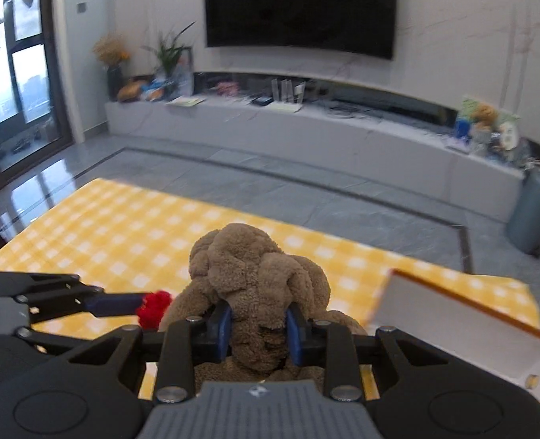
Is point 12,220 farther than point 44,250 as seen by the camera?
Yes

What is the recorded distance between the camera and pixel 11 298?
0.392ft

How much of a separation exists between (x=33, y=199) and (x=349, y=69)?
2191 mm

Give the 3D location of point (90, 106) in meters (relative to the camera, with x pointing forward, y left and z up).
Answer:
(2.229, 1.627, 1.066)

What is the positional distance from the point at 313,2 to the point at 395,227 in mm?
1273

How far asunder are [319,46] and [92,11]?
2.02 metres

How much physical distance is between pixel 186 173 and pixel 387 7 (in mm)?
1470

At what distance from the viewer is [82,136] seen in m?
2.28

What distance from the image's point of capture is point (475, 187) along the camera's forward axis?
1.31 metres

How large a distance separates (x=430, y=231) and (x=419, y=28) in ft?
3.58

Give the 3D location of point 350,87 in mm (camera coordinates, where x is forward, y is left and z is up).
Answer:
(1614, -481, 791)

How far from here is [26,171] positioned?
192.1cm

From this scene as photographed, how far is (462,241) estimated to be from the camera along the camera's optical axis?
47.13 inches

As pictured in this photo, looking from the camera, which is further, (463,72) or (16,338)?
(463,72)

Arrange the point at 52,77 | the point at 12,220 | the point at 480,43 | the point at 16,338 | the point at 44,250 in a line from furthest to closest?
1. the point at 52,77
2. the point at 12,220
3. the point at 480,43
4. the point at 44,250
5. the point at 16,338

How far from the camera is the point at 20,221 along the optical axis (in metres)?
1.34

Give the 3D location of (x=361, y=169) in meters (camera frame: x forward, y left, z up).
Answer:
(1.601, -0.513, 0.281)

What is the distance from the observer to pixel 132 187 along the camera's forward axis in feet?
2.28

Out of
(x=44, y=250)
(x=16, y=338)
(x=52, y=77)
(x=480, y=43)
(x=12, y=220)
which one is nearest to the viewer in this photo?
(x=16, y=338)

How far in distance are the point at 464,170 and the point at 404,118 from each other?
0.48 m

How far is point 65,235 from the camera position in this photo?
0.54 metres

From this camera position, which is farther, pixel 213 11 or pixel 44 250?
pixel 213 11

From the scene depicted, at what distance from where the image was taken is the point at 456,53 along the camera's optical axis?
1192 mm
